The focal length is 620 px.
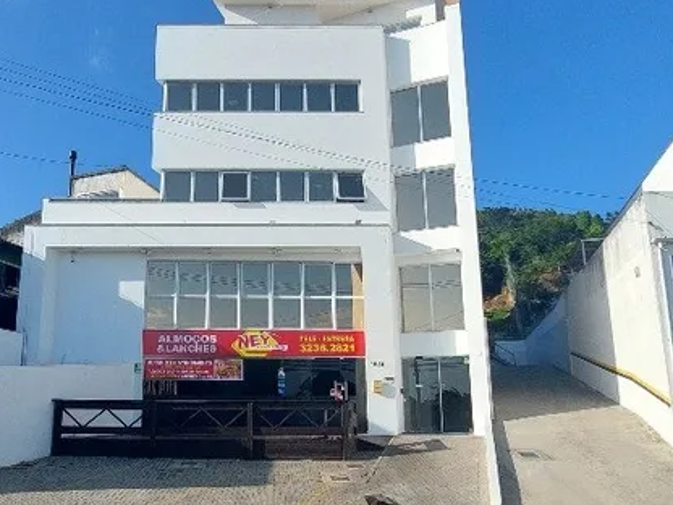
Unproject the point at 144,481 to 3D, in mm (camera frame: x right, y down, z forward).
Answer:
(-4279, 5101, 12865)

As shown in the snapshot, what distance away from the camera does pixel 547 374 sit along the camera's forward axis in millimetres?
27743

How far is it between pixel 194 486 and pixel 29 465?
4610 millimetres

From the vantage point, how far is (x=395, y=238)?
2280 centimetres

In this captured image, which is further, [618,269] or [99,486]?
[618,269]

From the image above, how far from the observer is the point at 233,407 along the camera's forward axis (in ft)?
54.9

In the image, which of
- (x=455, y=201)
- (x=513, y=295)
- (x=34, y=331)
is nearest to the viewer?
(x=34, y=331)

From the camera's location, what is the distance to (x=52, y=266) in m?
20.1

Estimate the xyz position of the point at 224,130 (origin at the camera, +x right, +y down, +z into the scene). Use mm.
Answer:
(-4332, -4534, 23056)

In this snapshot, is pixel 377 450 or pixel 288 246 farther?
pixel 288 246

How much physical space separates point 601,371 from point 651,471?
26.8 ft

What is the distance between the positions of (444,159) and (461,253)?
11.8 ft

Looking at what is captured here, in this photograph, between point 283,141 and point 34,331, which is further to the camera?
point 283,141

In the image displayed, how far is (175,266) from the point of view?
20964mm

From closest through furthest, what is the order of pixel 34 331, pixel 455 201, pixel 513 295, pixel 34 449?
pixel 34 449
pixel 34 331
pixel 455 201
pixel 513 295

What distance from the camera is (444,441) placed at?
727 inches

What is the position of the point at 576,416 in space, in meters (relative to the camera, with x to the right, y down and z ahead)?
(6.97, 4.98, 19.56)

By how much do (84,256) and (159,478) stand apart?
33.4 ft

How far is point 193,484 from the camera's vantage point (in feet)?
42.0

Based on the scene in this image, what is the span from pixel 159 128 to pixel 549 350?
71.3 feet

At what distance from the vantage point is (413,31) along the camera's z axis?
2555 cm

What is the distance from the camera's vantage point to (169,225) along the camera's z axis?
20.8 metres

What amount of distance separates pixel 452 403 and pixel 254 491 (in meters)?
10.0
